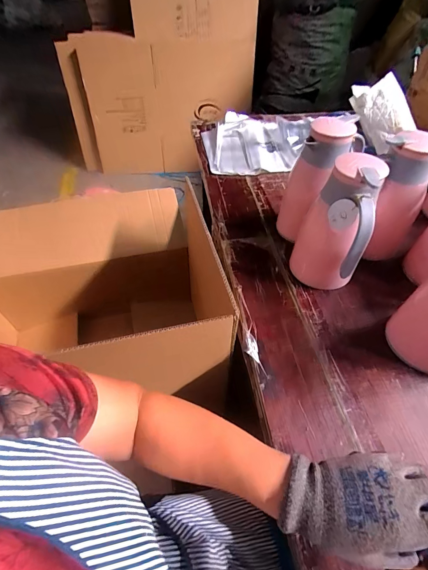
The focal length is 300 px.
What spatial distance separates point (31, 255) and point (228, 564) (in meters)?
1.231

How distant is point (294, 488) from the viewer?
25.2cm

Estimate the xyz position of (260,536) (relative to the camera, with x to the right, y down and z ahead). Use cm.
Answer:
(7.4, 39.7, 44.2)

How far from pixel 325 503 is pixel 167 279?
0.832 m

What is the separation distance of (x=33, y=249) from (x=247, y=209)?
885 millimetres

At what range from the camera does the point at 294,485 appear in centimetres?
25.4

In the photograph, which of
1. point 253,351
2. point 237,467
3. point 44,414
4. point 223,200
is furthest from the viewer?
point 223,200

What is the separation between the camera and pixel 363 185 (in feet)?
1.641

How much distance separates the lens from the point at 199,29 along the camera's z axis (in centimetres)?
214.8

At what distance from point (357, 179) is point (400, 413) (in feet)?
1.288

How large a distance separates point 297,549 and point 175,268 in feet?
2.540

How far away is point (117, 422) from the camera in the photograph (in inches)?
12.27

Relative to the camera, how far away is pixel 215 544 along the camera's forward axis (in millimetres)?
428

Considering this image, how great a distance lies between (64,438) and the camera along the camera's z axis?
23.4 centimetres

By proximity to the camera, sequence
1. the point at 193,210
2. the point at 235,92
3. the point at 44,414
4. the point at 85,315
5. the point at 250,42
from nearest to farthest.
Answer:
the point at 44,414 < the point at 85,315 < the point at 193,210 < the point at 250,42 < the point at 235,92

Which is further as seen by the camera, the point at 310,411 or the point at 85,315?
the point at 85,315

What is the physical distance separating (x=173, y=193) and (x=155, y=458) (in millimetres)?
864

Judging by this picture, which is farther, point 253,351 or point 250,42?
point 250,42

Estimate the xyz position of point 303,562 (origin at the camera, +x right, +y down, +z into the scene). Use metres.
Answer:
(0.116, 0.358, 0.360)

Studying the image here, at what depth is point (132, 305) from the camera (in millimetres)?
1050

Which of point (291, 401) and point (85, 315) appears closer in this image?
point (291, 401)

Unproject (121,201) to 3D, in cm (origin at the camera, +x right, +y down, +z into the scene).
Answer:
(-33.2, -29.5, 109.6)

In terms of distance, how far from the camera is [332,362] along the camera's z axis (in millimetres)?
547
